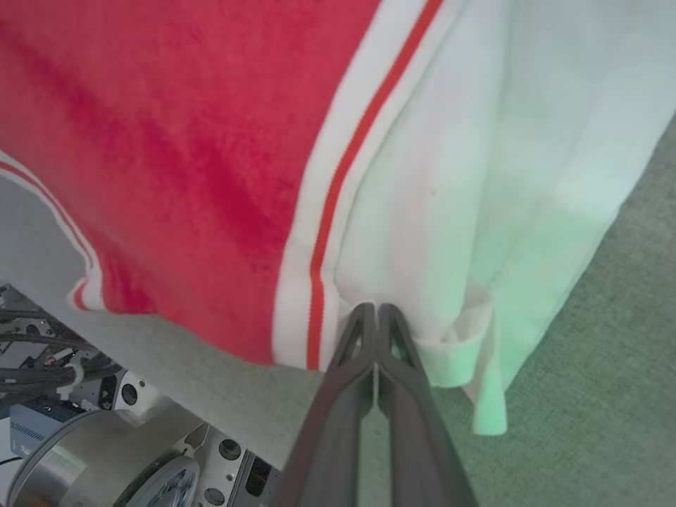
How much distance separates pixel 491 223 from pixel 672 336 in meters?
0.05

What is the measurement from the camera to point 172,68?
0.11m

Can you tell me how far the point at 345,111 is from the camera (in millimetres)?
93

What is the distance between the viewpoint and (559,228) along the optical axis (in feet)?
0.27

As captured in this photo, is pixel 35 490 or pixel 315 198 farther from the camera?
pixel 35 490

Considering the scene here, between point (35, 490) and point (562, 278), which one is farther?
point (35, 490)

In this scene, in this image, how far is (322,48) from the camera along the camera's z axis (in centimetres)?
9.2

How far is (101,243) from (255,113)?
0.08 m

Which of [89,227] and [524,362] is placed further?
[89,227]

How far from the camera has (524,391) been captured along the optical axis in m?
0.09

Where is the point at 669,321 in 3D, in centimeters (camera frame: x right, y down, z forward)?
(8.2, 1.7, 7.8)

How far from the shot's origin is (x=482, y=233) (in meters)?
0.09

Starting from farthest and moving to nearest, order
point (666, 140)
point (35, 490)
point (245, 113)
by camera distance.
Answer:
point (35, 490) → point (245, 113) → point (666, 140)

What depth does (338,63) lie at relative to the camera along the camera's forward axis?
0.299 feet

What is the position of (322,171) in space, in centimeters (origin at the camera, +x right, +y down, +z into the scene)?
(-0.4, -2.3, 9.9)

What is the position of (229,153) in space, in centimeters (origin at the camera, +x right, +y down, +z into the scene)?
(-3.2, -3.0, 10.8)

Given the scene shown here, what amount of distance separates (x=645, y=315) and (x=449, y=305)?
0.05 metres

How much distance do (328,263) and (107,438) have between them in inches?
11.22

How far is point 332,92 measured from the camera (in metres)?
0.09

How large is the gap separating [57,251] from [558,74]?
0.20 metres

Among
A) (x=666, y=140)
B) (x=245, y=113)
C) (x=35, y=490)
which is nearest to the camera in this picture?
(x=666, y=140)

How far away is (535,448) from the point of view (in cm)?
9.4

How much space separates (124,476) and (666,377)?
0.33m
